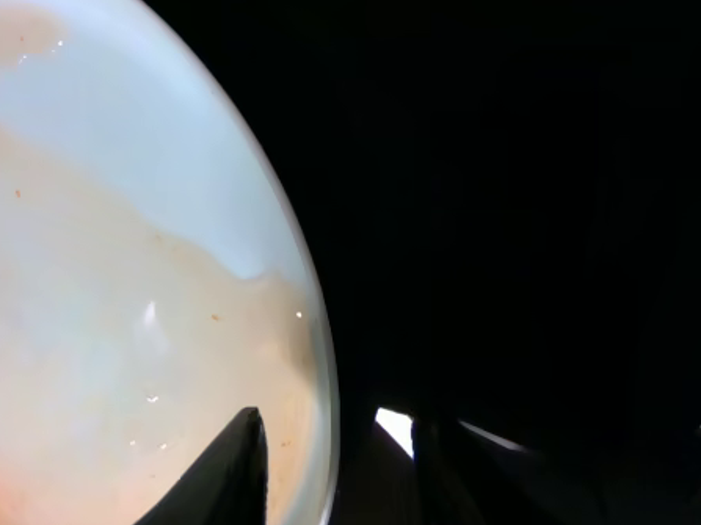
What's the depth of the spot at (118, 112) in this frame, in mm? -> approx. 104 mm
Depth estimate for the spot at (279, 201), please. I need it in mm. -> approx. 101 mm
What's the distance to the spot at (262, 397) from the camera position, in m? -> approx. 0.109 m
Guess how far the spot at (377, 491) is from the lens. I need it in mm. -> approx. 108 mm
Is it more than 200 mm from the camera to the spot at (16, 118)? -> no
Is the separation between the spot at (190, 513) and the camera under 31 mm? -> no
